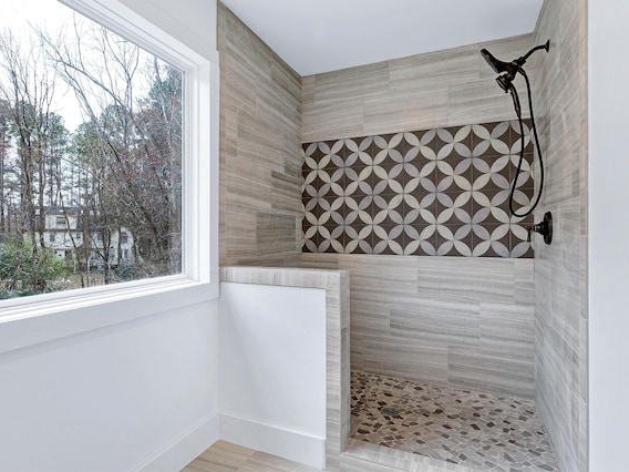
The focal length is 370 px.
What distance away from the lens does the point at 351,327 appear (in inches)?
112

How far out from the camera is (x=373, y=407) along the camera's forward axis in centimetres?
225

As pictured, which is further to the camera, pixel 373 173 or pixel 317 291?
pixel 373 173

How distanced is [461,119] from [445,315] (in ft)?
4.47

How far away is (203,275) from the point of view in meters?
1.94

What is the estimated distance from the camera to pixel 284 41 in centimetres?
245

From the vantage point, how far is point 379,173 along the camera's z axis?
277cm

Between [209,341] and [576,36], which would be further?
[209,341]

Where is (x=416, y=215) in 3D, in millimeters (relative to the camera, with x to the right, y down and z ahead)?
(740, -148, 2670)

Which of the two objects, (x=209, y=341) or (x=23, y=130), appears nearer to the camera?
(x=23, y=130)

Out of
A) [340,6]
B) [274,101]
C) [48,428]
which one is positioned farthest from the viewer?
[274,101]

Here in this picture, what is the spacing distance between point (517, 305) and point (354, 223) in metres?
1.23

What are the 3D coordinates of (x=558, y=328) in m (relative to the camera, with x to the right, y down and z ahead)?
(1.13, 0.43, 1.73)

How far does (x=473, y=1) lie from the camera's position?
204 cm

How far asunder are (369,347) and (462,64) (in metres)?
2.12

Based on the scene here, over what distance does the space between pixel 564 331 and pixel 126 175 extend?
207 cm

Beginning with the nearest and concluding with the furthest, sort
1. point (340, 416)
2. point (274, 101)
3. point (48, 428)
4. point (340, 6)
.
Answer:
point (48, 428) → point (340, 416) → point (340, 6) → point (274, 101)

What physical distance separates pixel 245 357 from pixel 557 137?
6.18 ft

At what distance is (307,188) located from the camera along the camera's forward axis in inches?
118

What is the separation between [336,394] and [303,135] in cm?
203

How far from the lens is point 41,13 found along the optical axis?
1320 mm

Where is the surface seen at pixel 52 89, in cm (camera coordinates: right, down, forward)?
(-100, -56, 136)

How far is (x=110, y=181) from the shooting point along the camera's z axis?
62.2 inches
